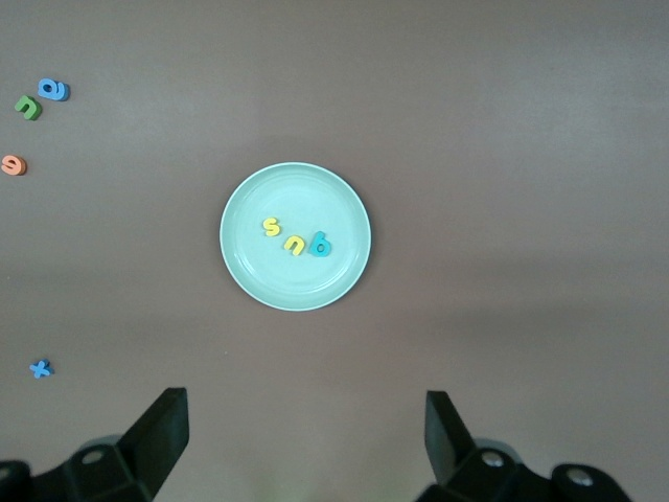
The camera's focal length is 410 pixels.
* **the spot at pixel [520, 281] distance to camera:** 22 inches
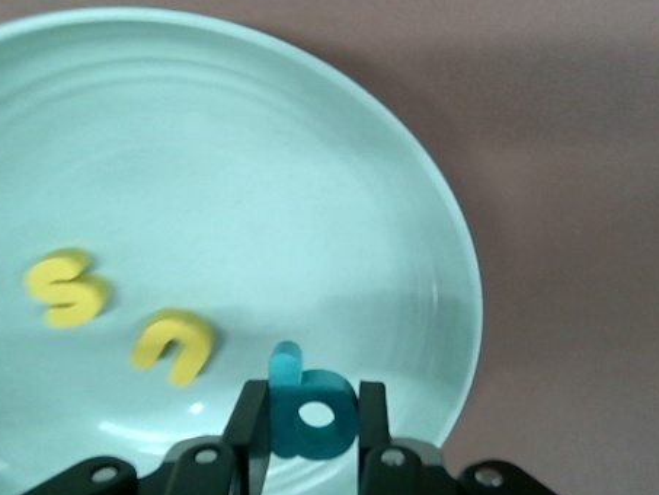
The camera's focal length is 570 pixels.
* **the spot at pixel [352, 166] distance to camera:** 7 inches
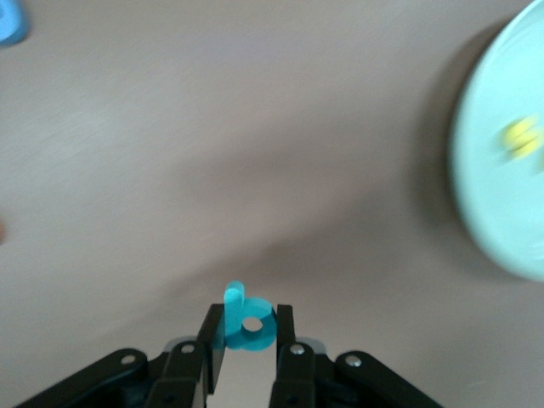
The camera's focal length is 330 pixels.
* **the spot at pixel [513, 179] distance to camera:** 9 inches
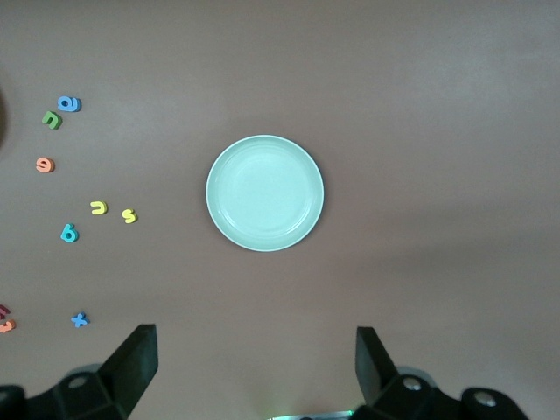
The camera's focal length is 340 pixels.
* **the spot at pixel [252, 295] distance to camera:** 25 inches
